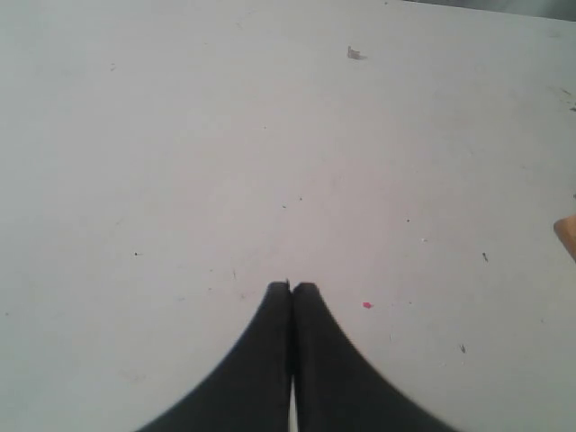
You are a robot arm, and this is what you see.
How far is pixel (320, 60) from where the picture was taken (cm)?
50.1 cm

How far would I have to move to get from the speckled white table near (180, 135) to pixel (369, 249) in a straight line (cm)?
18.8 cm

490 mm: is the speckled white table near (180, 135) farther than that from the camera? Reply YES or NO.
NO

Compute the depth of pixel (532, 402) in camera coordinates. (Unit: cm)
23.4 cm

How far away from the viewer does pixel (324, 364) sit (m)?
0.078 m

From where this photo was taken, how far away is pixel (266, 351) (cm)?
8.2 cm

